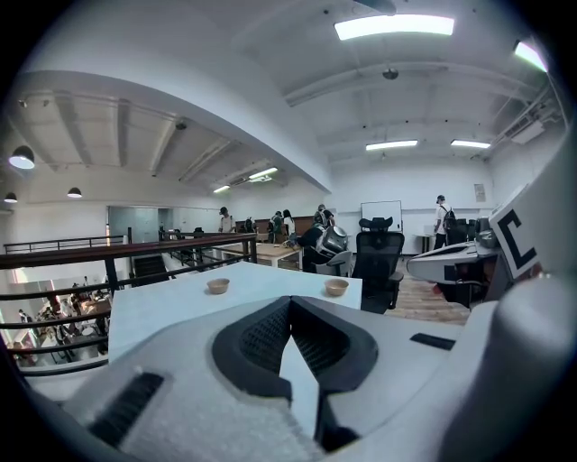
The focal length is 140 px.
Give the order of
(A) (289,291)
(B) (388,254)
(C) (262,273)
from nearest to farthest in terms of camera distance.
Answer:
1. (A) (289,291)
2. (C) (262,273)
3. (B) (388,254)

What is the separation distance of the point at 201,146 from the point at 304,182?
359.4 cm

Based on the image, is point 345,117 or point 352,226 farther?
point 352,226

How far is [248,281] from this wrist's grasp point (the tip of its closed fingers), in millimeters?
733

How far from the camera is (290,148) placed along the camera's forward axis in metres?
2.031

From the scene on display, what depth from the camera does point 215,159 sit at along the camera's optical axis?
3.871 meters

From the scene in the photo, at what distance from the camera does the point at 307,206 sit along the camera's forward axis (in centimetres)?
478.1

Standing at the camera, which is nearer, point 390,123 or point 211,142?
point 390,123

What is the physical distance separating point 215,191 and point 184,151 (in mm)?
2178

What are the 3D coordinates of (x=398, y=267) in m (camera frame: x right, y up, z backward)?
(2.696, -0.840, -2.705)

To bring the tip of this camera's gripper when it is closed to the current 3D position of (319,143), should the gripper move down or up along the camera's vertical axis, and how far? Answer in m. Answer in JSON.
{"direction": "up", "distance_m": 2.456}

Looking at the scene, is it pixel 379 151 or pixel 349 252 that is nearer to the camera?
pixel 349 252

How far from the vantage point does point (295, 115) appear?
7.129 ft

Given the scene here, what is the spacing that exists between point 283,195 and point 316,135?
8.494ft

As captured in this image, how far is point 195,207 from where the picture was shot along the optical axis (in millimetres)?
5099

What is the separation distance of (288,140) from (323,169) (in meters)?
1.785

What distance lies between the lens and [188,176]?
4.522 m

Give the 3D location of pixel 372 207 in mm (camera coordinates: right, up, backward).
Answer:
(2529, 735, -3618)

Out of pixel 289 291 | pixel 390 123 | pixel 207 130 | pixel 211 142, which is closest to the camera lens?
pixel 289 291

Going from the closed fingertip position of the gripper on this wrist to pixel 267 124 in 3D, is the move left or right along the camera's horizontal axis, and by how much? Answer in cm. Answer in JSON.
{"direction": "left", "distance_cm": 27.3}

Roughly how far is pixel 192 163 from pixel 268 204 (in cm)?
324.5

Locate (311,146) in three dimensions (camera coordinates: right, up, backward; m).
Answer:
(0.562, 1.999, -2.829)

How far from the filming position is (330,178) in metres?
4.098

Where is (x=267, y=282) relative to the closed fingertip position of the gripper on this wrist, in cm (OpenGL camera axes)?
(-12.1, -23.1, -63.3)

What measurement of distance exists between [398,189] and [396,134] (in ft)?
5.050

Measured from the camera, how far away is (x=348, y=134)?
2.841 metres

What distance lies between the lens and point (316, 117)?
2405mm
